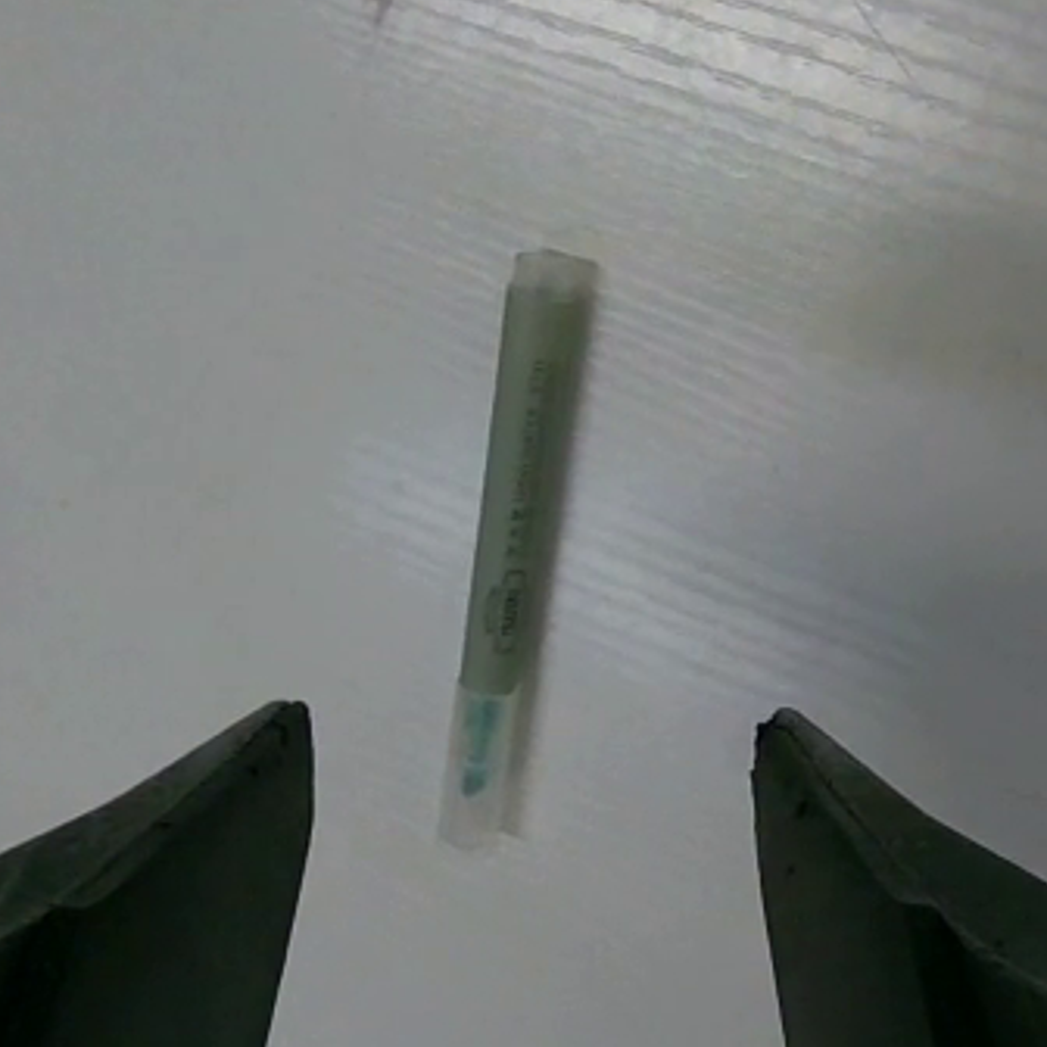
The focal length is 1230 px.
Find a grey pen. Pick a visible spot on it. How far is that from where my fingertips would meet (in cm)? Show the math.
Where the fingertips would meet: pixel (527, 734), depth ≈ 14.9 cm
Grey pen: pixel (509, 549), depth ≈ 22.2 cm
Ahead = object depth − fingertip depth = 22.2 − 14.9 = 7.3 cm
Right of the fingertips ≈ -0.6 cm
Down from the fingertips ≈ -2.4 cm
Total distance = √(ahead² + right² + down²) = √(7.3² + (-0.6)² + (-2.4)²) = 7.7 cm
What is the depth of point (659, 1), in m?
0.180
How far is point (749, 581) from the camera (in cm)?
20.8
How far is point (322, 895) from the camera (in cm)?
28.2
